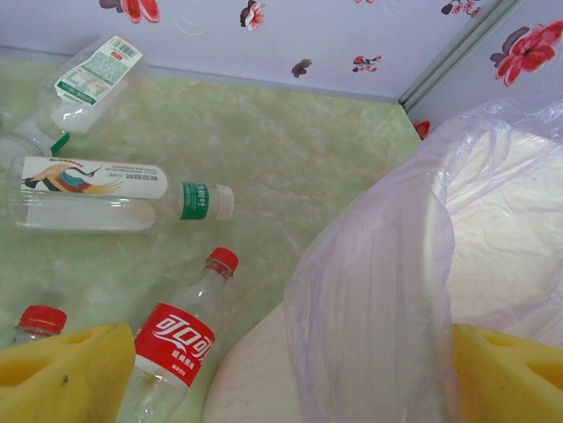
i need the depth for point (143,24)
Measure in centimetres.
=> 46.4 centimetres.
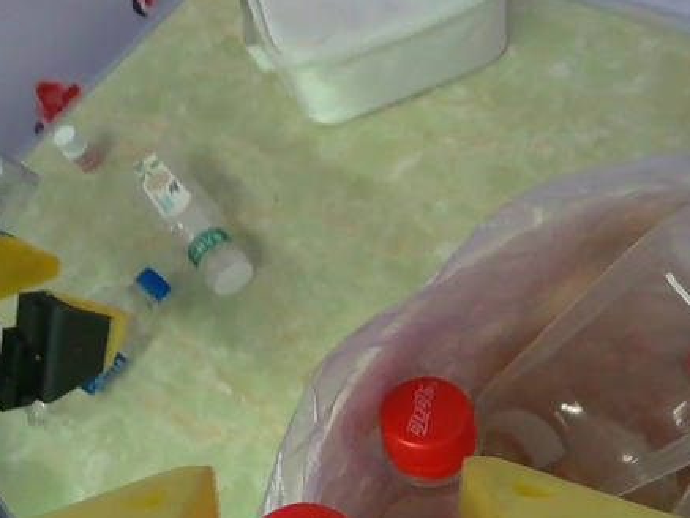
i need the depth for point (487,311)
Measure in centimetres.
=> 20.9 centimetres.
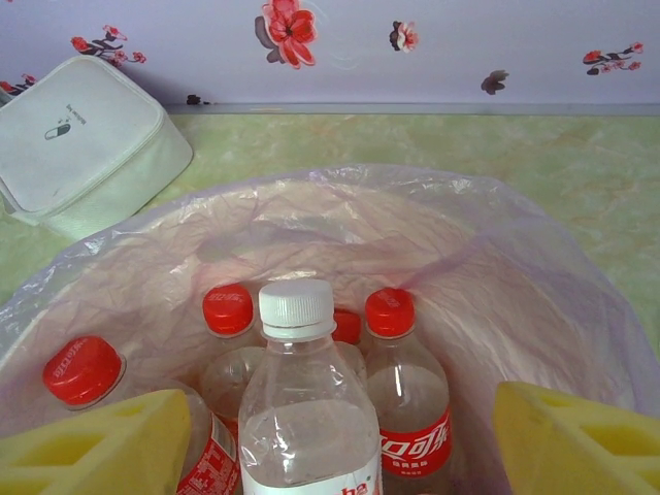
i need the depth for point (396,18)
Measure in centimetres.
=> 50.2 centimetres.
